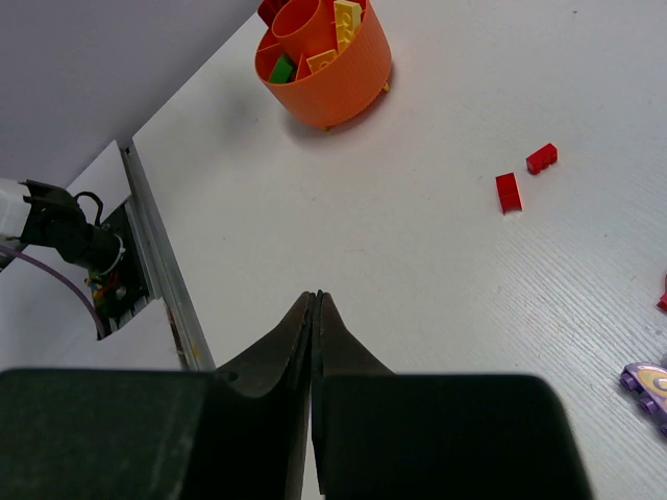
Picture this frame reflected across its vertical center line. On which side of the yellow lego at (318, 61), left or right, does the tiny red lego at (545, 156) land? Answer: Left.
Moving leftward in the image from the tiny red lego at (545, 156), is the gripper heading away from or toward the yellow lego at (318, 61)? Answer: Toward.
